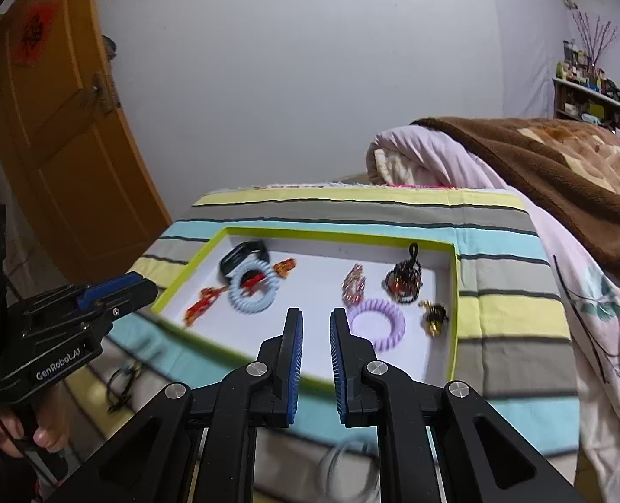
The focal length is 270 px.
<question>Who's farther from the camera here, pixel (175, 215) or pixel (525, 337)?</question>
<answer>pixel (175, 215)</answer>
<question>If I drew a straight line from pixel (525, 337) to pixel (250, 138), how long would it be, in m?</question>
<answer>1.273</answer>
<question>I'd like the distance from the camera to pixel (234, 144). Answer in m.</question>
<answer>1.179</answer>
